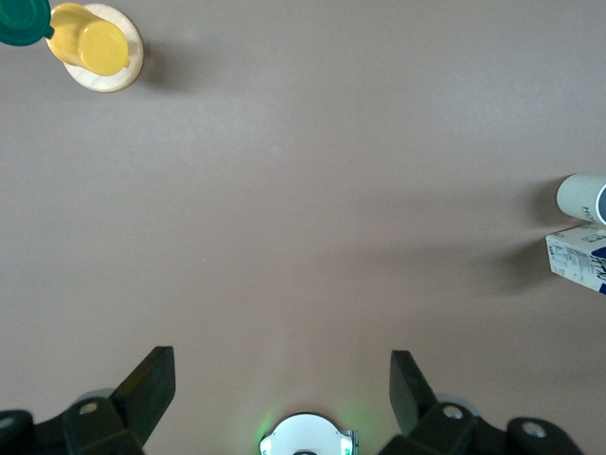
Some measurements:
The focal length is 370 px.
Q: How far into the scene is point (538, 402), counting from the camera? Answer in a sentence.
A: It's roughly 73 centimetres from the lens.
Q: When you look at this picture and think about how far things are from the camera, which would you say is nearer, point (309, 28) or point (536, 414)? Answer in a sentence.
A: The closer one is point (309, 28).
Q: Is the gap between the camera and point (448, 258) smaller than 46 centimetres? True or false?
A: False.
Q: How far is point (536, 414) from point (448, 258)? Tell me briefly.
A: 39 centimetres
